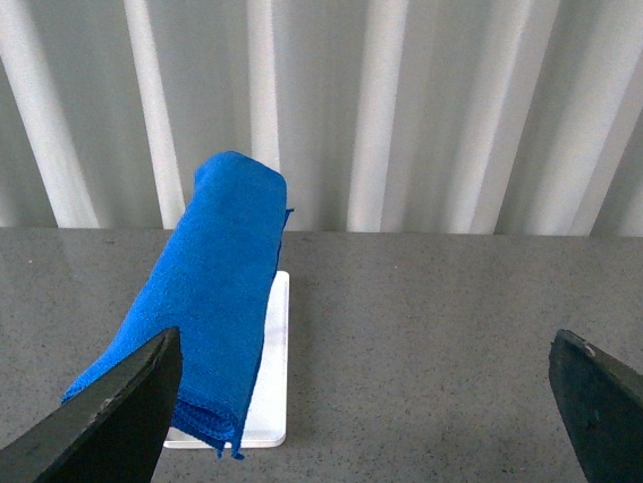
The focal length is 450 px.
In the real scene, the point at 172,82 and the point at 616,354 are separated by 60.9 cm, point to point.
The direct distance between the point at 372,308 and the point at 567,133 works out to 38.7 cm.
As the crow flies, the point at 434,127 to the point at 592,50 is 21.8 cm.
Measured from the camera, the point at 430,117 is 62.8 cm away.
